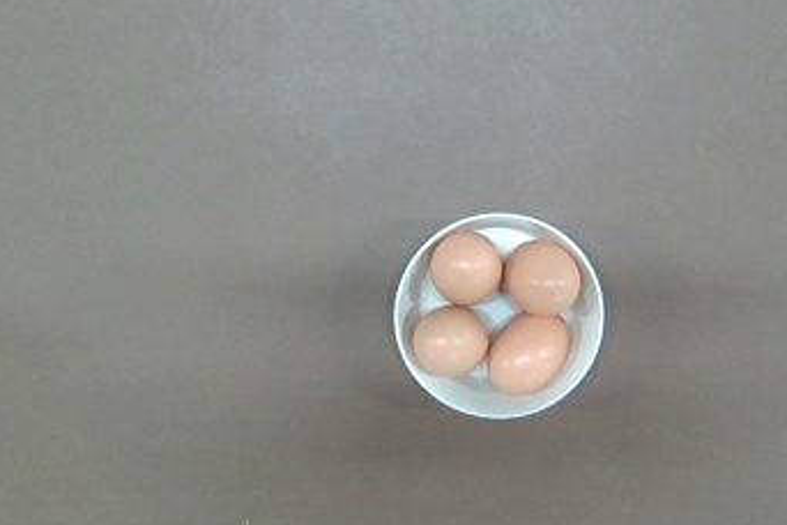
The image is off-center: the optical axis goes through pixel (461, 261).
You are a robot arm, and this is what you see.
With axes x forward, y right, z down, give the vector in centimeters that goes from the camera to the brown egg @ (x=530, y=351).
=> (50.0, 3.8, 5.0)
